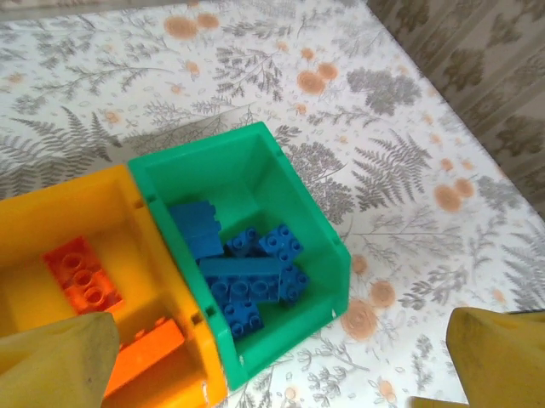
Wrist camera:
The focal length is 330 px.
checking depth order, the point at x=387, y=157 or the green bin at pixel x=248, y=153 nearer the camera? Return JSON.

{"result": "green bin at pixel x=248, y=153"}

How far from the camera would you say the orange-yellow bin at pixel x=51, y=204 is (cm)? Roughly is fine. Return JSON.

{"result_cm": 22}

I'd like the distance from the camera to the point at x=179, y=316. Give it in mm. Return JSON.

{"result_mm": 229}

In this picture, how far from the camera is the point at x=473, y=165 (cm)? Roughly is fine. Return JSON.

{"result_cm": 48}

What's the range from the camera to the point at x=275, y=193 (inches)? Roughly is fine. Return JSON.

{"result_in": 12}

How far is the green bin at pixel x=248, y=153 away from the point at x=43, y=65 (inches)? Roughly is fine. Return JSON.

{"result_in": 9}

